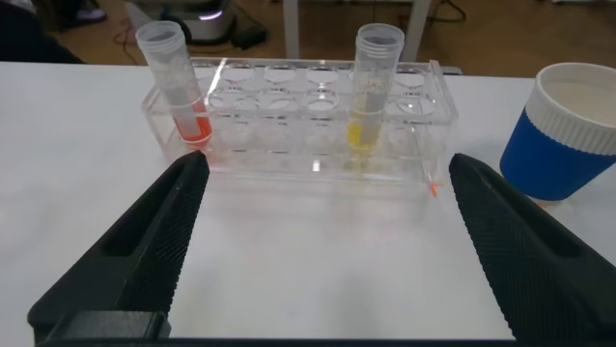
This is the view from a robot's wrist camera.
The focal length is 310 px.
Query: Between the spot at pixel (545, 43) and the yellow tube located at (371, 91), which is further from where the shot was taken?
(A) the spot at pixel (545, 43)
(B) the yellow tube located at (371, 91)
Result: A
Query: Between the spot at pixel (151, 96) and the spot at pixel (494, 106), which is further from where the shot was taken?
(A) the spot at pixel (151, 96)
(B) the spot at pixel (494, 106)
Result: B
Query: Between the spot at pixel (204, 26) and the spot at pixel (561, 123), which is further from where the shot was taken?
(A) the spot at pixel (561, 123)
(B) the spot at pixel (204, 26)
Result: B
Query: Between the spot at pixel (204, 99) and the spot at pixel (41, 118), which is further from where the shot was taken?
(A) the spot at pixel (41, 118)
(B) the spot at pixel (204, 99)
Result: A
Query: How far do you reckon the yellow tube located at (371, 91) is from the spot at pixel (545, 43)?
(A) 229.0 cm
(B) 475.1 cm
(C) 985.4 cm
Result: A
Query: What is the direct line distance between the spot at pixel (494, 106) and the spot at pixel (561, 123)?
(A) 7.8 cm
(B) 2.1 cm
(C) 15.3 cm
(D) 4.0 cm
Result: C
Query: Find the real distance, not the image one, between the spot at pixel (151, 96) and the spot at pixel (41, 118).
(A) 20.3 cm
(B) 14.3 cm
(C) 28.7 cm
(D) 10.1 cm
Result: A
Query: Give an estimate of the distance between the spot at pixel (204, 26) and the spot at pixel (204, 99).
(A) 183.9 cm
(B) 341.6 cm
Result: A
